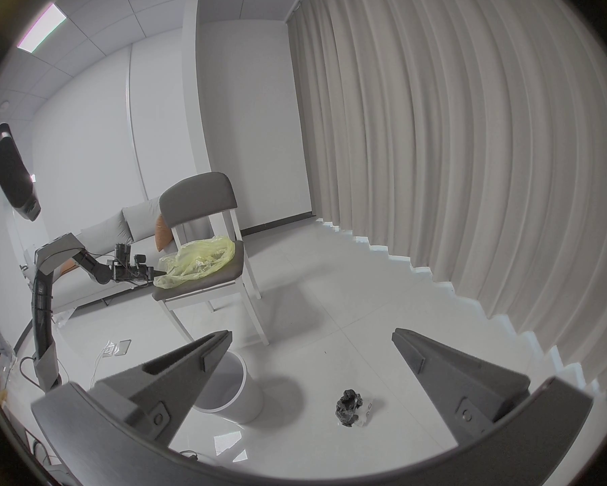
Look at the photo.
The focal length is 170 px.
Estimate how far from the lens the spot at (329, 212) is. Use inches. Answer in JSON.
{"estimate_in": 77.8}
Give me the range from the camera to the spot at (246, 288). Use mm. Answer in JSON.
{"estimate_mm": 1215}
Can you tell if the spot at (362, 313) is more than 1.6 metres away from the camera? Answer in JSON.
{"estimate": false}
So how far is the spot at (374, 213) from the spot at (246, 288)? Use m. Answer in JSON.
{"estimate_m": 1.124}
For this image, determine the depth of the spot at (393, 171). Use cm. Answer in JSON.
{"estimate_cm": 99.4}
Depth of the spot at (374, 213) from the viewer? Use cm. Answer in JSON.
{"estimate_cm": 129.8}
